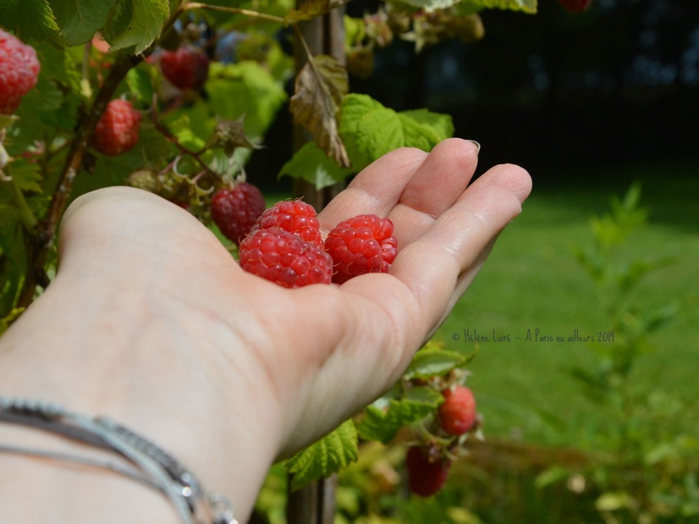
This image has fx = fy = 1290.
- Give the depth of the raspberry seen at column 283, row 258 relative to the camera. Measure in centimeters.
- 31.6 cm from the camera.
